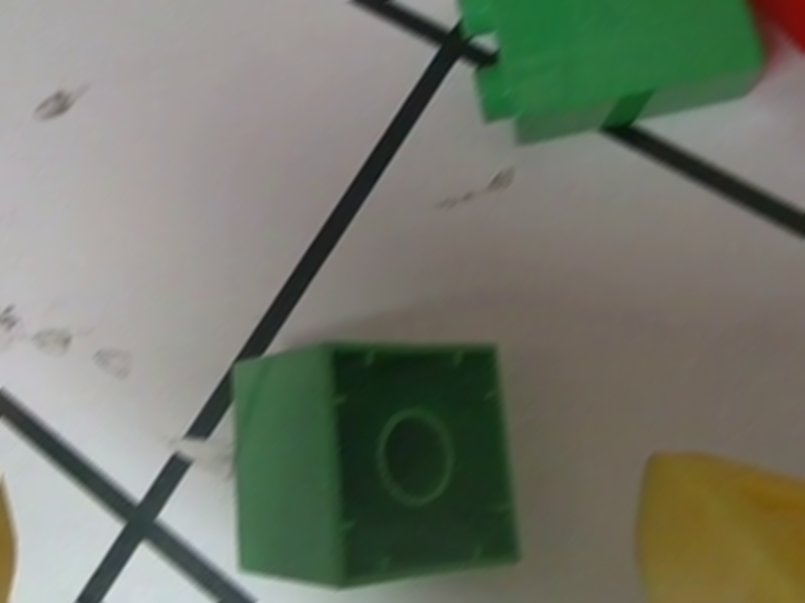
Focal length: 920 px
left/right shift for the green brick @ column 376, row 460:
Right by 0.01 m.
